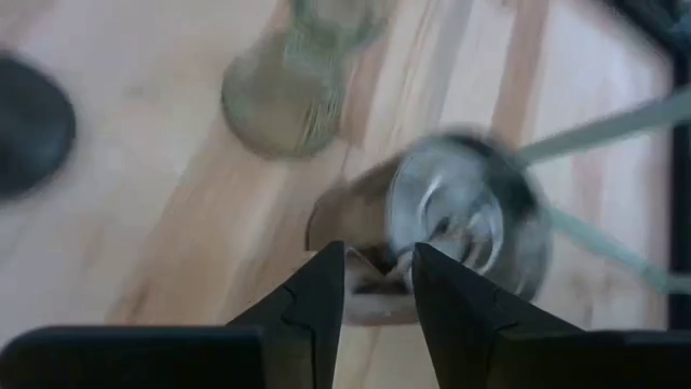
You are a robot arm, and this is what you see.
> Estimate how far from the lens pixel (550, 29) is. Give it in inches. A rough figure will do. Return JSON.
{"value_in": 13}
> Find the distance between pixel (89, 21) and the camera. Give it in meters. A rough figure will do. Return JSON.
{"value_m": 0.17}
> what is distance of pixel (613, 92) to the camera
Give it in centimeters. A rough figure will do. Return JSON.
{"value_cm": 35}
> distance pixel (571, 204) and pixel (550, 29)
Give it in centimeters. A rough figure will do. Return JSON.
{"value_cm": 17}
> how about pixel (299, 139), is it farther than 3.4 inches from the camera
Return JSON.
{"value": true}
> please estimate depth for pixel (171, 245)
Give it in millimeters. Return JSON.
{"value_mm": 166}
